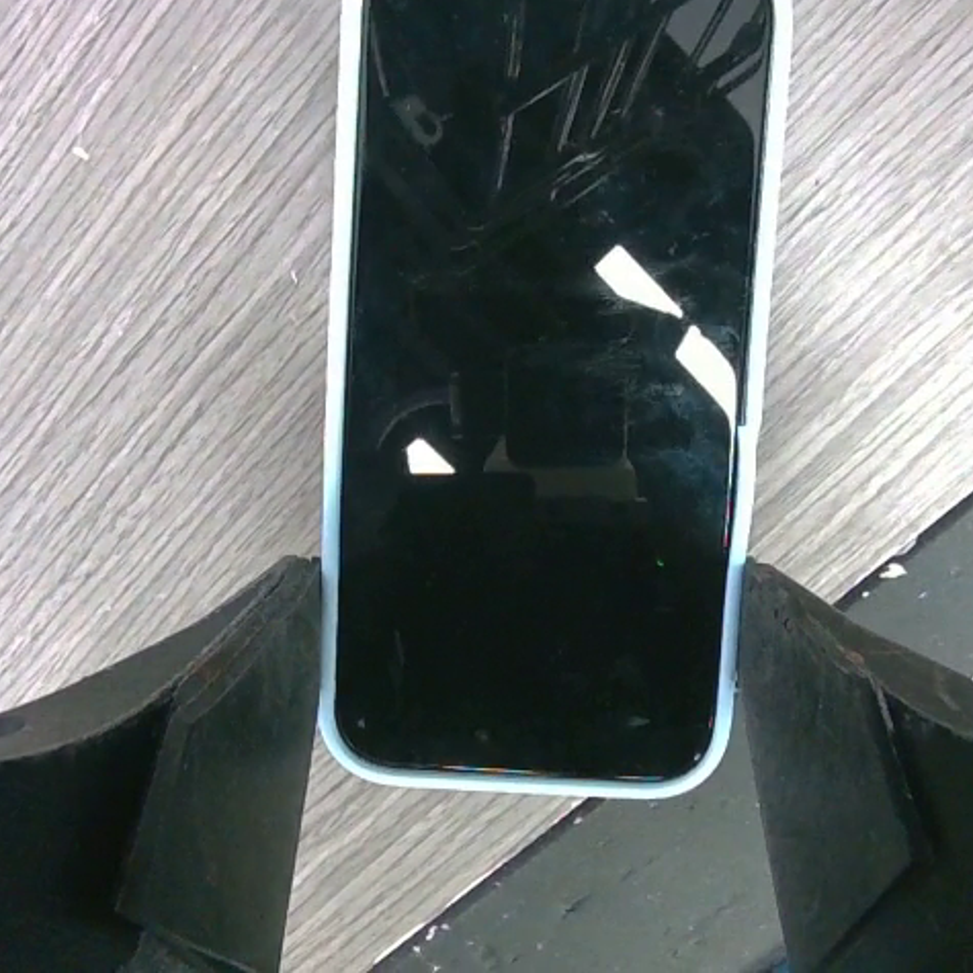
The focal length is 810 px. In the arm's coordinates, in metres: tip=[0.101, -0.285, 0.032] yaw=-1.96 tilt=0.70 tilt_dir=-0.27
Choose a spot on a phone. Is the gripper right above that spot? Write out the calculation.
Phone: pixel (539, 359)
Where the gripper would land: (532, 584)
Offset right in the picture ≈ 0.002 m
Offset up in the picture ≈ 0.042 m
Picture right, in the arm's axes = (cos(yaw), sin(yaw)) = (cos(-1.96), sin(-1.96)) = (-0.379, -0.925)
Picture up, in the arm's axes = (-sin(yaw), cos(yaw)) = (0.925, -0.379)
Move = offset right × picture right + offset up × picture up = 0.002 × (-0.379, -0.925) + 0.042 × (0.925, -0.379) = (0.038, -0.018) m
New position = tip + move = (0.101, -0.285) + (0.038, -0.018) = (0.139, -0.303) m
Length of the move = √(0.038² + (-0.018)²) = 0.042 m
Lined up (within 0.02 m)? 0.042 ≥ 0.02, so no
